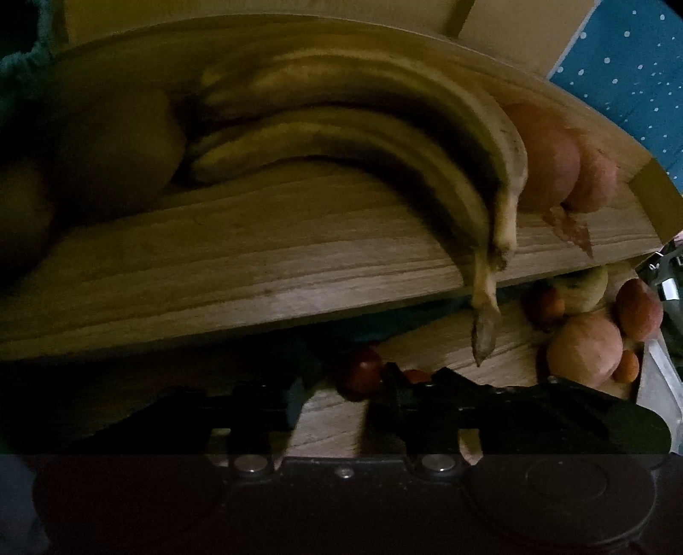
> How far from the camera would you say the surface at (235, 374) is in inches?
6.2 inches
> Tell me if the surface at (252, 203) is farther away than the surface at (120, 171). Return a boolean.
true
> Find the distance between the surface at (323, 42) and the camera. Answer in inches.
3.7 inches
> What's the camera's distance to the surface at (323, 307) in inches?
4.6 inches
